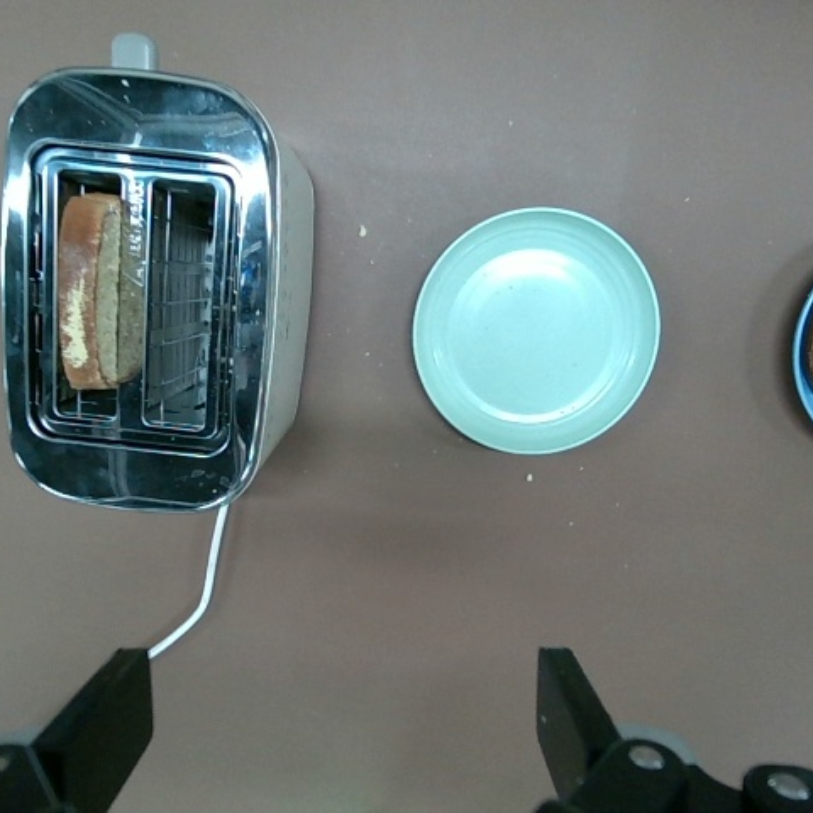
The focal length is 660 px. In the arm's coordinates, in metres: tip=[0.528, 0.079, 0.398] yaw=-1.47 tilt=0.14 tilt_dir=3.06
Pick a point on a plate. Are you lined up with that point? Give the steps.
Plate: at (536, 320)
Where the gripper would land: (387, 379)
Gap right in the image: about 0.123 m
Gap up in the image: about 0.048 m
Image right, in the arm's axes = (cos(yaw), sin(yaw)) = (cos(-1.47), sin(-1.47)) = (0.101, -0.995)
Image up, in the arm's axes = (-sin(yaw), cos(yaw)) = (0.995, 0.101)
Move = gap right * image right + gap up * image up = 0.123 * (0.101, -0.995) + 0.048 * (0.995, 0.101) = (0.060, -0.118) m
Target = tip + move = (0.528, 0.079) + (0.060, -0.118) = (0.588, -0.039) m
Length of the move = sqrt(0.060^2 + (-0.118)^2) = 0.132 m
Lined up (within 0.02 m)? 0.132 >= 0.02, so no
